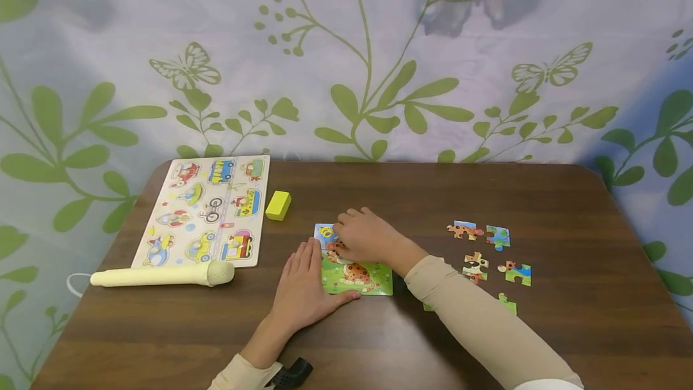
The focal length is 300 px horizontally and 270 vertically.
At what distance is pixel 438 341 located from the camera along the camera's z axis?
47.1 centimetres

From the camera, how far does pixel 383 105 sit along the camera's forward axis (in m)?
0.56

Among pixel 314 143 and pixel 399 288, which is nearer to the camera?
pixel 399 288

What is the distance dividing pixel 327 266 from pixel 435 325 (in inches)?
8.33

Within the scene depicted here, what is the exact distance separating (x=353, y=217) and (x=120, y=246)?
0.45 meters

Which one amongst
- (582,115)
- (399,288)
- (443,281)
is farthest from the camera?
(582,115)

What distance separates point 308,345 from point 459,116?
1.712ft

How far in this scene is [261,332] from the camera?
16.78 inches

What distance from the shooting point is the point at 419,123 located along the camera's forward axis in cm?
60.7

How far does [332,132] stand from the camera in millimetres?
633

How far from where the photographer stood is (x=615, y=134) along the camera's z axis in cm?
60.6

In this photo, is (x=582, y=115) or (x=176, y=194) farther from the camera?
(x=176, y=194)

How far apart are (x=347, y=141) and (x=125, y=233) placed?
1.599 feet

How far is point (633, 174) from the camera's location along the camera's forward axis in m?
0.60

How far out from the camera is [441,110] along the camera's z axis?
22.67 inches

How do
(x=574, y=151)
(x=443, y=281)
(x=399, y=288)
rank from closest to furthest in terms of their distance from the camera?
(x=443, y=281)
(x=399, y=288)
(x=574, y=151)

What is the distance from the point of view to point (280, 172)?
0.69 meters

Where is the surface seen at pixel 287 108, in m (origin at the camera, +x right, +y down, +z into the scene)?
(-0.115, -0.188, 0.599)

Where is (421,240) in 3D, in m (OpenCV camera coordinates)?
(0.144, 0.097, 0.573)

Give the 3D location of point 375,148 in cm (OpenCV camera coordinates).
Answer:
(6.3, -11.3, 65.4)

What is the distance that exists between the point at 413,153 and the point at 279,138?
1.000 ft

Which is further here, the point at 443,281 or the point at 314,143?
the point at 314,143

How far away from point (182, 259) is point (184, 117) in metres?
0.32
